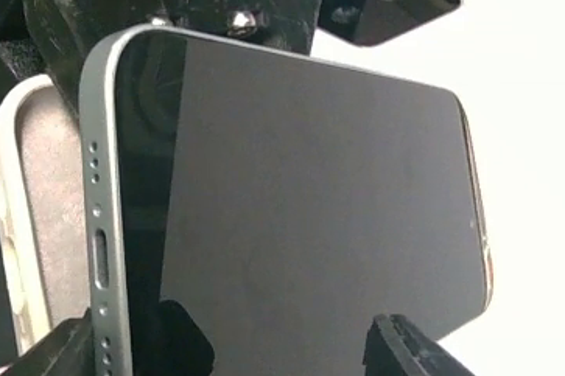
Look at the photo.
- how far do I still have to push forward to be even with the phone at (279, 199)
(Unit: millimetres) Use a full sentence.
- In the pointing direction, the distance still to close between the jaws and the phone at (279, 199) is 25 mm.
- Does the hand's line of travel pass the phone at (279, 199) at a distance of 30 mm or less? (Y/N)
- Y
